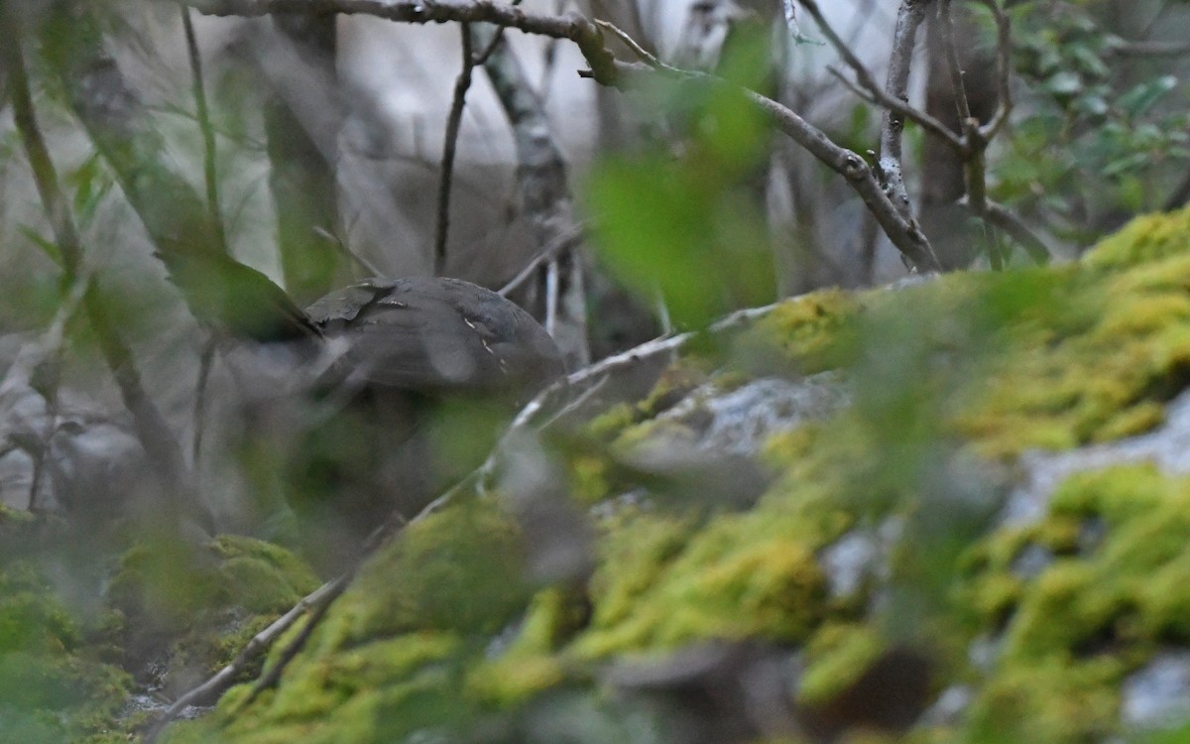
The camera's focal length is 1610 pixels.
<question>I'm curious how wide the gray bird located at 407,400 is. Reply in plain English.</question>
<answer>The real-world width of the gray bird located at 407,400 is close to 131 millimetres.</answer>
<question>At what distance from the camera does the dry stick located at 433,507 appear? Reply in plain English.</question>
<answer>The z-distance from the camera to the dry stick located at 433,507 is 805 millimetres.</answer>
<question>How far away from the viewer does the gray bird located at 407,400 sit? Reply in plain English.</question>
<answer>The gray bird located at 407,400 is at a depth of 899 millimetres.</answer>
